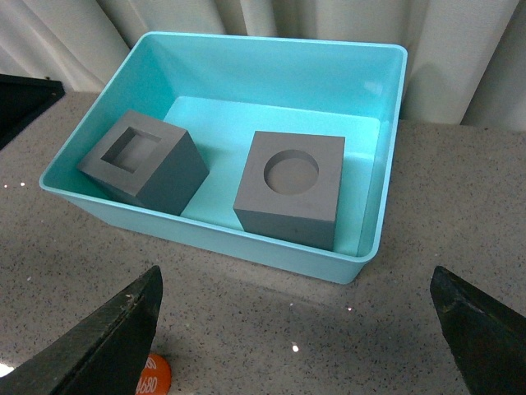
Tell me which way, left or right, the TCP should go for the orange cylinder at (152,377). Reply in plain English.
Confirmed: left.
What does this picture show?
A light blue tray holding two gray blocks sits on a speckled dark surface, with a rounded orange object and dark gripper parts near the edges of the view.
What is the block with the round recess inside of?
It is in the light blue tray.
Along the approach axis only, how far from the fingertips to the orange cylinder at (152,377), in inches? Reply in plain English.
The orange cylinder at (152,377): 3.5 in.
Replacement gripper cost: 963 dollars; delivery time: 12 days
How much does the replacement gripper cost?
The replacement gripper costs 963 dollars.
